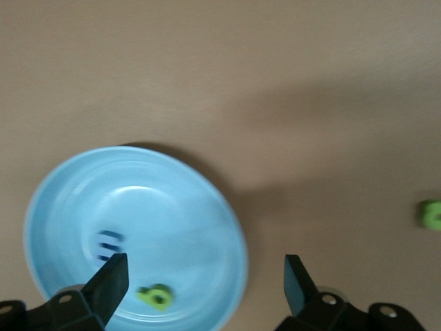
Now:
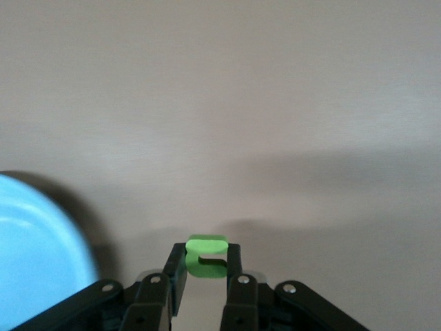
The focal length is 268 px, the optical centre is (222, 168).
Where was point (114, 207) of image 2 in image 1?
[238, 163]
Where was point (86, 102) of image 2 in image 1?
[196, 62]
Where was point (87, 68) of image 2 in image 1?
[191, 25]
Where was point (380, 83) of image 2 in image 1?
out of view
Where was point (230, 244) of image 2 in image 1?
on the gripper
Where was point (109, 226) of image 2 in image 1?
[236, 181]
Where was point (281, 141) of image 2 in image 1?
[406, 72]
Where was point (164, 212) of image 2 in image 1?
[288, 160]
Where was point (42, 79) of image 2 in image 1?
[147, 45]
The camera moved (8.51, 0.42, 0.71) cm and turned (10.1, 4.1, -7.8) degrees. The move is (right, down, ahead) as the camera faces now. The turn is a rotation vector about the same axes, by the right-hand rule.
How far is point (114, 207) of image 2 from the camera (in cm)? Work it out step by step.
Same point in image 1: (238, 163)
Lens distortion: small
With the camera's turn undone = (238, 163) rotated by (-10.1, -4.1, 7.8) degrees = (216, 211)
Disparity in x = 216 - 114 = 102 px
Pixels from centre = 216 - 222 = -6 px
Depth = (focal length · move right - pixels from centre · move ahead) / disparity = (268 · 8.51 - (-6) · 0.71) / 102 = (2280.68 - (-4.26)) / 102 = 2284.94 / 102 = 22.4 cm
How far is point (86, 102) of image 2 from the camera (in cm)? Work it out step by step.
Same point in image 1: (196, 62)
Lens distortion: small
With the camera's turn undone = (196, 62) rotated by (-10.1, -4.1, 7.8) degrees = (189, 109)
Disparity in x = 189 - 86 = 103 px
Pixels from centre = 189 - 222 = -33 px
Depth = (focal length · move right - pixels from centre · move ahead) / disparity = (268 · 8.51 - (-33) · 0.71) / 103 = (2280.68 - (-23.43)) / 103 = 2304.11 / 103 = 22.4 cm
